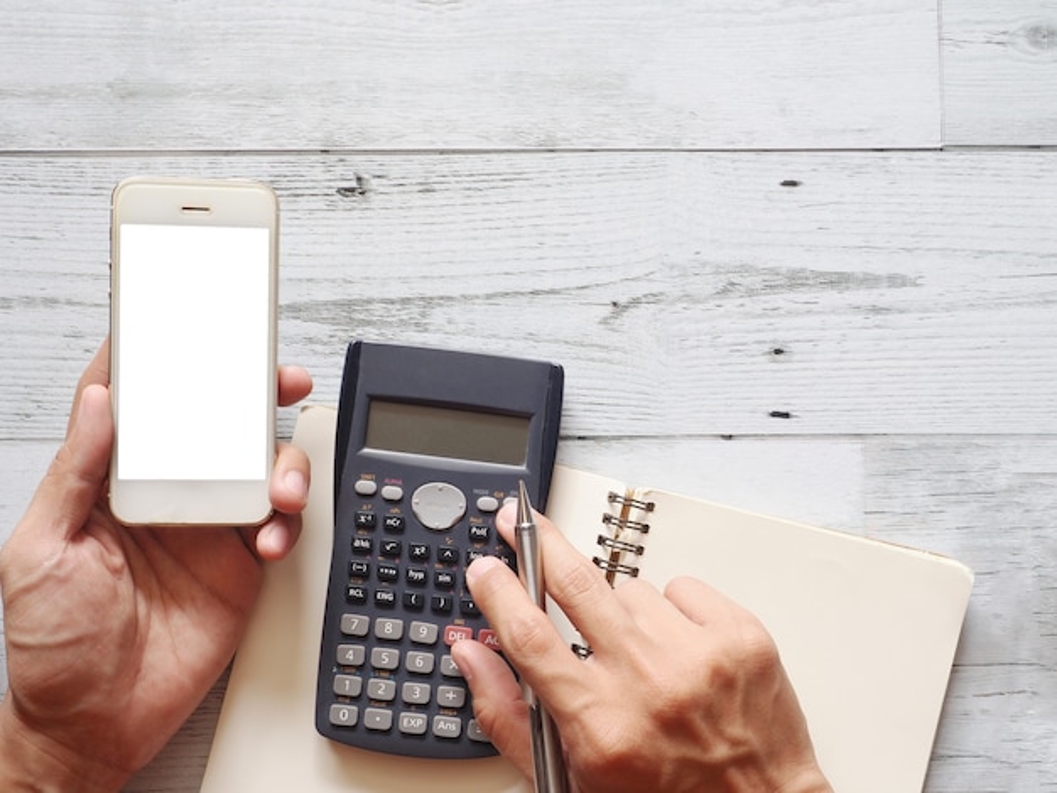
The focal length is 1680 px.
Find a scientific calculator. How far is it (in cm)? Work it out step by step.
Pixel: (421, 534)
Endpoints: (377, 749), (461, 355)
Apparent size = √((461 − 377)² + (749 − 355)²) = 403 px
Actual size ≈ 15.5 cm
Distance from the camera = focal length × actual size ÷ apparent size = 1680 × 15.5 ÷ 403 = 64.6 cm
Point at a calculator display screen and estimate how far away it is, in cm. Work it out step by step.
Pixel: (448, 432)
Endpoints: (367, 422), (527, 442)
Apparent size = √((527 − 367)² + (442 − 422)²) = 161 px
Actual size ≈ 6.3 cm
Distance from the camera = focal length × actual size ÷ apparent size = 1680 × 6.3 ÷ 161 = 65.7 cm
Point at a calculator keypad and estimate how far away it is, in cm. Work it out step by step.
Pixel: (409, 620)
Endpoints: (392, 751), (426, 485)
Apparent size = √((426 − 392)² + (751 − 485)²) = 268 px
Actual size ≈ 10.3 cm
Distance from the camera = focal length × actual size ÷ apparent size = 1680 × 10.3 ÷ 268 = 64.6 cm
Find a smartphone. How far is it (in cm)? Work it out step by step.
Pixel: (191, 350)
Endpoints: (191, 522), (195, 181)
Apparent size = √((195 − 191)² + (522 − 181)²) = 341 px
Actual size ≈ 12.6 cm
Distance from the camera = focal length × actual size ÷ apparent size = 1680 × 12.6 ÷ 341 = 62.1 cm
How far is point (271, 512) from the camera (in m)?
0.624
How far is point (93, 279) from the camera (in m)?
0.674
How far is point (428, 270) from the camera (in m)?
0.677
